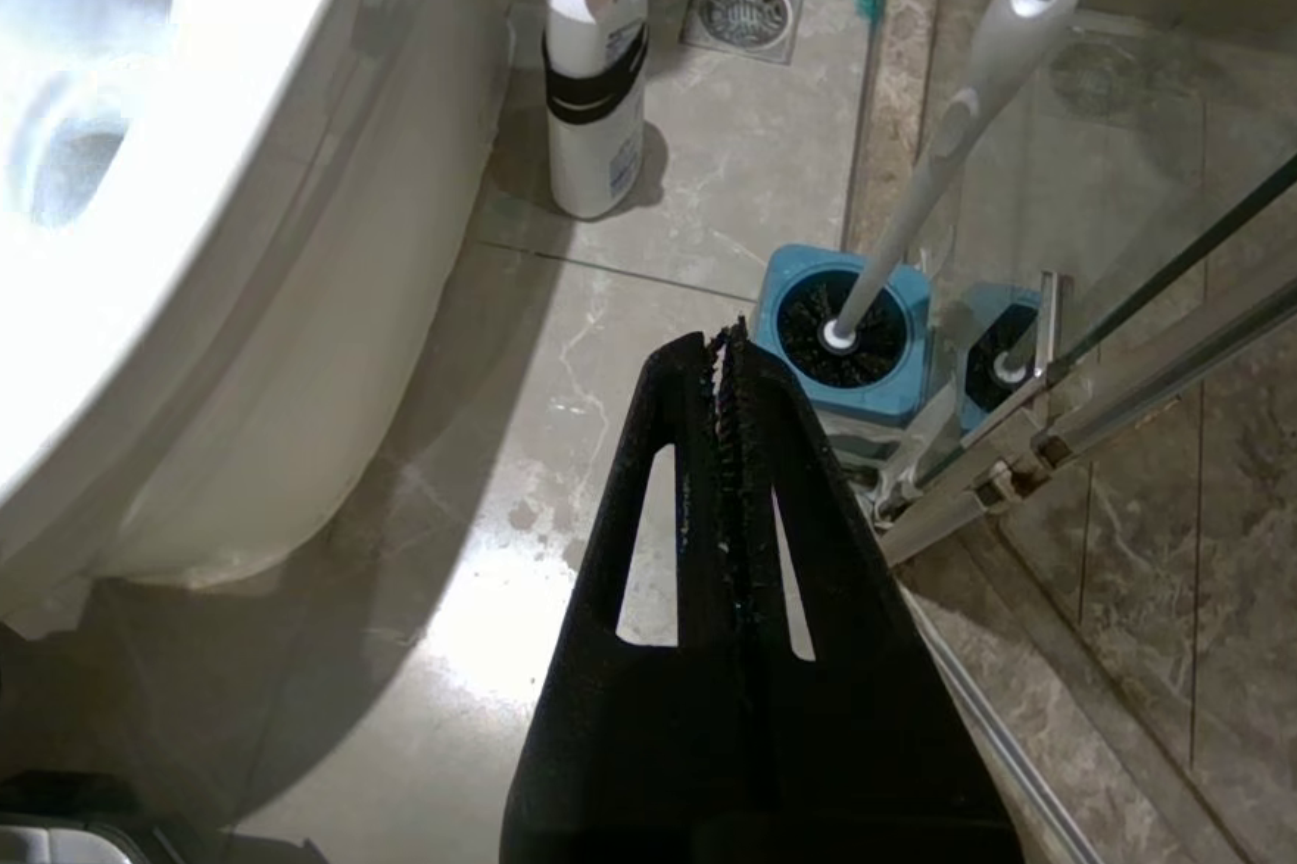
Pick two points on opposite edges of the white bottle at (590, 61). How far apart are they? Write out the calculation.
Real span ≈ 6.7 cm
Endpoints: (543, 59), (643, 64)
Apparent span = sqrt((643 - 543)^2 + (64 - 59)^2) = 100 px
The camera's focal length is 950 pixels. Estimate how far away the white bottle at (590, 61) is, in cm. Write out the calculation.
Distance = focal length * real span / apparent span = 950 * 6.7 / 100 = 63.6 cm
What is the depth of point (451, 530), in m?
0.691
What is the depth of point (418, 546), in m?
0.687
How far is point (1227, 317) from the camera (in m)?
0.271
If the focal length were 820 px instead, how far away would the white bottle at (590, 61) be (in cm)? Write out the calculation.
Distance = focal length * real span / apparent span = 820 * 6.7 / 100 = 54.9 cm
